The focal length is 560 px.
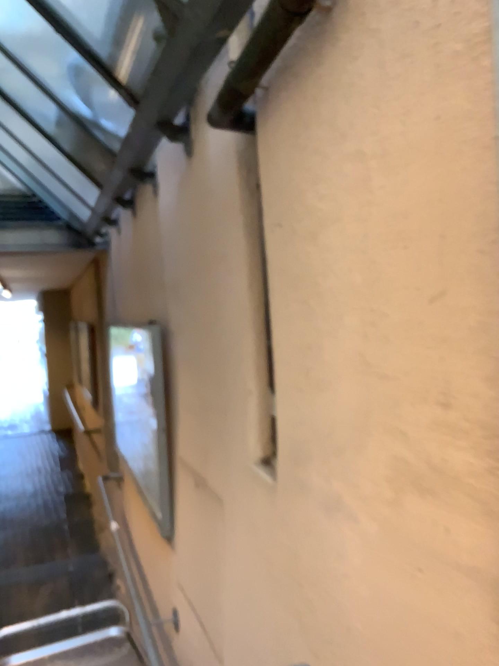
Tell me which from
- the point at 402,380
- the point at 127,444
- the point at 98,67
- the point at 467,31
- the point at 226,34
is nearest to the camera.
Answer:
the point at 467,31

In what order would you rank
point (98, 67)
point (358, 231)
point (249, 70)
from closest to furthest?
point (358, 231)
point (249, 70)
point (98, 67)

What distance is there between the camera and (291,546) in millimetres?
1209

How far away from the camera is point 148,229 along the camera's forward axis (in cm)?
264

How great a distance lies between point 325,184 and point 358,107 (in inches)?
5.9

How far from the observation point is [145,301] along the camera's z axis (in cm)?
282

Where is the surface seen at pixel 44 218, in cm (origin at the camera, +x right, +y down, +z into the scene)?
(-168, -92, 458)

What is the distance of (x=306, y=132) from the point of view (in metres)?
1.02

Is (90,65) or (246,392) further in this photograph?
(90,65)

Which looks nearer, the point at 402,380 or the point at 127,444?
the point at 402,380

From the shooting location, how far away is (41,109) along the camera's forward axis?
246 cm

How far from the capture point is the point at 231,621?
5.40 ft

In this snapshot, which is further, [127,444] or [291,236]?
[127,444]

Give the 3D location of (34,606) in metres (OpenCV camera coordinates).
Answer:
(-1.58, 2.01, 4.10)

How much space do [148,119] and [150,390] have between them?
121 centimetres

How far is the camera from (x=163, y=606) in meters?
2.44

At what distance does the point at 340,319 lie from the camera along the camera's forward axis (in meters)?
0.96

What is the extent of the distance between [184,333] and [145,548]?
1.52 m

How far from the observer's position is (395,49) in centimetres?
76

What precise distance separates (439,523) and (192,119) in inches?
55.0

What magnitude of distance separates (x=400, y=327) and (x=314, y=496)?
44 cm

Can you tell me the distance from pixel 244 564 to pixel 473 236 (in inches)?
46.8

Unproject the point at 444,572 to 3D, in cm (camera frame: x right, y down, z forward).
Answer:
(25, 31, 72)
